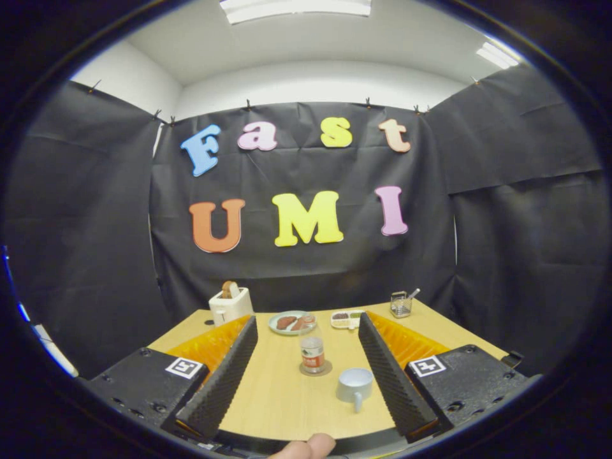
[INFO] the surface at [444, 125] depth estimate: 1.04 m.
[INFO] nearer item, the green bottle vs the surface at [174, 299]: Not in the image.
[INFO] the white toaster depth value: 0.70 m.
[INFO] camera proximity the surface at [163, 322] vs the pale blue cup: The pale blue cup.
[INFO] small white tray visible: Y.
[INFO] viewer distance to the round coaster: 0.45 m.
